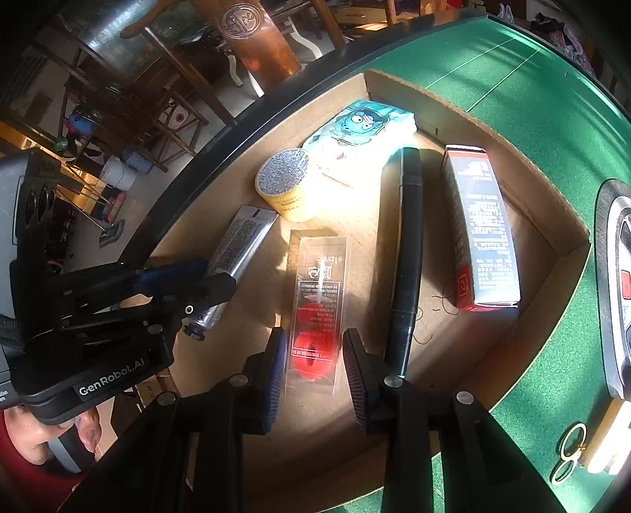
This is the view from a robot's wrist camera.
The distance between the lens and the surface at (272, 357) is nine centimetres.
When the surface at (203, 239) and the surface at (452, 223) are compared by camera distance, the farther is the surface at (203, 239).
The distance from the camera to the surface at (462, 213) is ten centimetres.
